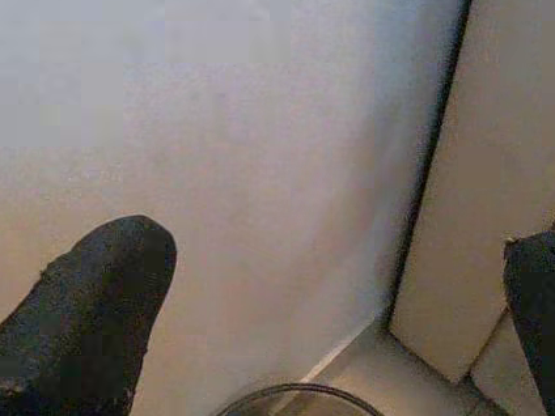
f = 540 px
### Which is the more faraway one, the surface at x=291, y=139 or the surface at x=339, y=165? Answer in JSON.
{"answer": "surface at x=339, y=165"}

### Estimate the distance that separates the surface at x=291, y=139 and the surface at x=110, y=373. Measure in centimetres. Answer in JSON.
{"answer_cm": 30.6}

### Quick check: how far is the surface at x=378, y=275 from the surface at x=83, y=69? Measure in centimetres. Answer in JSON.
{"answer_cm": 55.4}

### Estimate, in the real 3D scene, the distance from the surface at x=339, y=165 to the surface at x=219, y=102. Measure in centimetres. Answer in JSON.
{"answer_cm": 16.5}

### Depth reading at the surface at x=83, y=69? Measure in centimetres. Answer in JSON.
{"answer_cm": 22.7}

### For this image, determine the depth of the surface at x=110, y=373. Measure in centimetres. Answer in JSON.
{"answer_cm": 7.6}

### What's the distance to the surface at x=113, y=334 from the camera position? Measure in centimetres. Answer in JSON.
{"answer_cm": 7.6}

